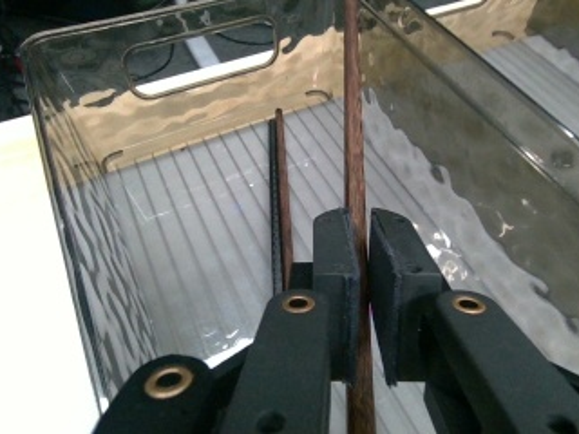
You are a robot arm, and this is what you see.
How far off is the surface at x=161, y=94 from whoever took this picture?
Looks like 22.7 cm.
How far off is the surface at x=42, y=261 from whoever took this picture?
Looks like 20.2 cm.
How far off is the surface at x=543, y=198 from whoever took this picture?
Looks like 14.1 cm.
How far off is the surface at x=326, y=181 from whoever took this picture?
Looks like 22.4 cm.
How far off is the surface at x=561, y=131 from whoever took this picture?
Looks like 14.1 cm.
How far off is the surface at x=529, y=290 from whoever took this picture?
Looks like 16.4 cm.
